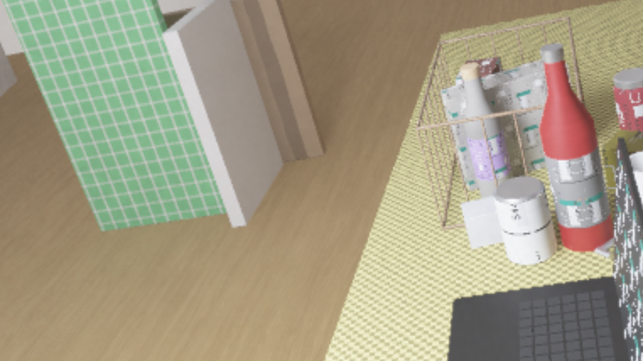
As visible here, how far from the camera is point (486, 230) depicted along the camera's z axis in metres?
1.31

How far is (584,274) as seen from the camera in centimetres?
118.8

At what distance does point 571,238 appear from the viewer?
123.5cm

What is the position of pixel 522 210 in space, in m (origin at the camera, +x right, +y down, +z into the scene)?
(0.278, 0.042, 1.202)

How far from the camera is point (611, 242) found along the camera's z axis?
4.006 ft

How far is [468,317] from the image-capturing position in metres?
1.16

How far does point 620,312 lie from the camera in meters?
1.07

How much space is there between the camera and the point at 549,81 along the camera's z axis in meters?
1.15

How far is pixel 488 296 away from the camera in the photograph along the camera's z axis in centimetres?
119.0

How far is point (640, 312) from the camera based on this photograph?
887 mm
